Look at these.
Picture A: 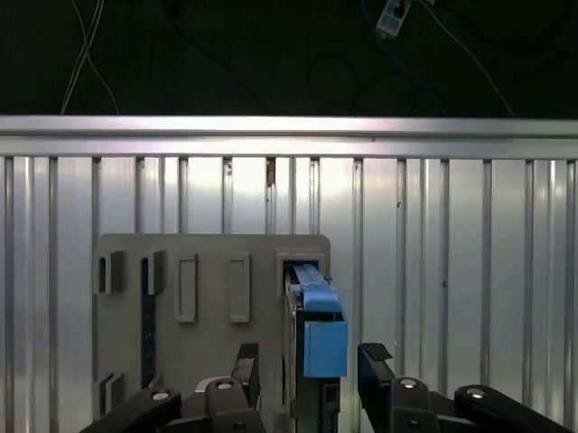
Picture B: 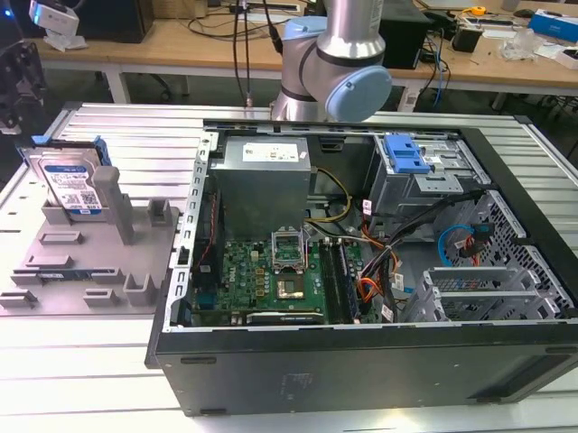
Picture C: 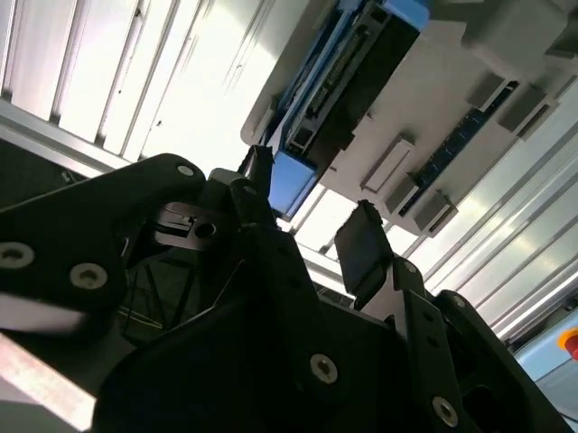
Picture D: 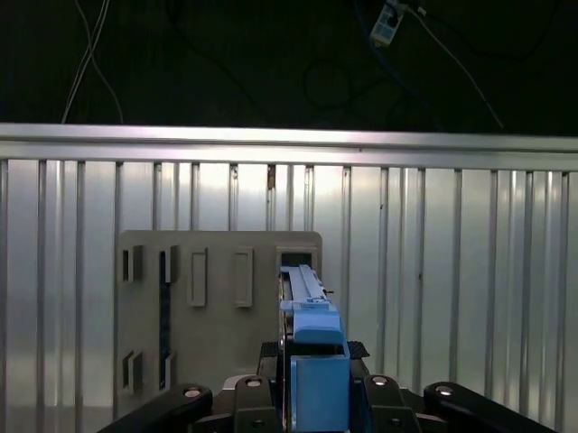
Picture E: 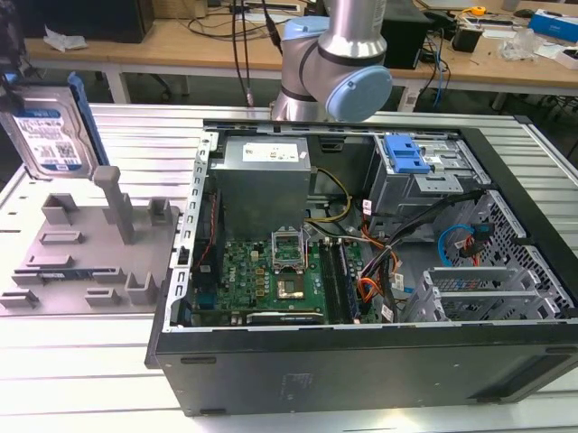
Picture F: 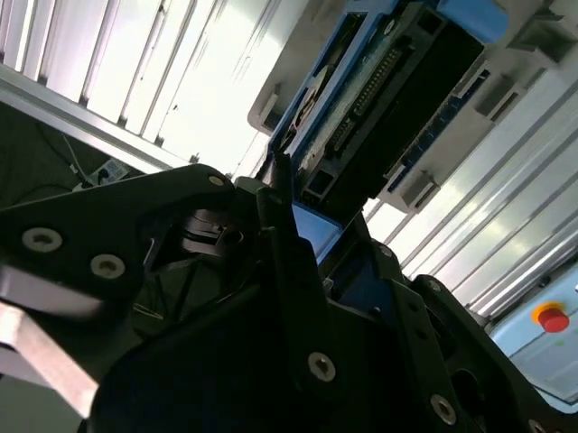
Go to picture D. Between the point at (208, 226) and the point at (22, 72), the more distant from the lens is the point at (22, 72).
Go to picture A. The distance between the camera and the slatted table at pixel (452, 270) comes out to thirty-three centimetres.
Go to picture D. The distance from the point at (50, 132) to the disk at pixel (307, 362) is thirty-eight centimetres.
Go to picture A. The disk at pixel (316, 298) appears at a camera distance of sixteen centimetres.
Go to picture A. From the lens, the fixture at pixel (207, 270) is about thirty-two centimetres away.
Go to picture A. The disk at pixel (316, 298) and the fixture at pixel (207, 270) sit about seventeen centimetres from each other.
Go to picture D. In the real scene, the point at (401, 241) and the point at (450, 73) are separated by one hundred eight centimetres, point to point.
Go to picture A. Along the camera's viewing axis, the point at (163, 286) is thirty-one centimetres out.
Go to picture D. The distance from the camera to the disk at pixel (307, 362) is twelve centimetres.
